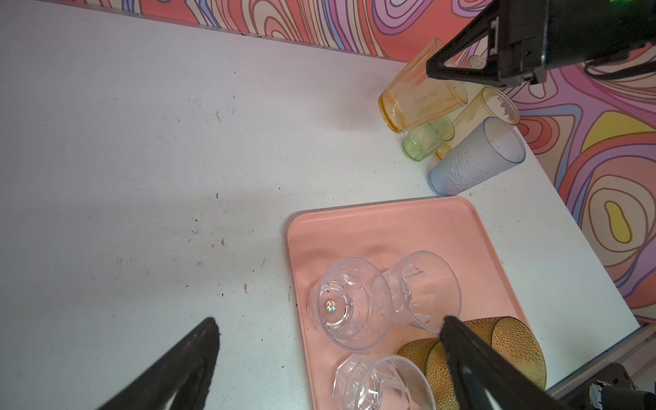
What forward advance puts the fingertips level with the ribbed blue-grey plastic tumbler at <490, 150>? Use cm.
About 27.5 centimetres along the axis.
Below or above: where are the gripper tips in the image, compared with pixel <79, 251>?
The gripper tips appear below pixel <79, 251> in the image.
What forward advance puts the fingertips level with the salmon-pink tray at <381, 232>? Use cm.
About 25.4 centimetres along the axis.
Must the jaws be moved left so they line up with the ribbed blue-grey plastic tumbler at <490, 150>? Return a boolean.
false
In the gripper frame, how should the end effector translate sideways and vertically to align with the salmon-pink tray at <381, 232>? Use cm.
You'd move 8.6 centimetres right and 12.7 centimetres down.
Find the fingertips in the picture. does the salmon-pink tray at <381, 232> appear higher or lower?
The salmon-pink tray at <381, 232> is higher in the picture.
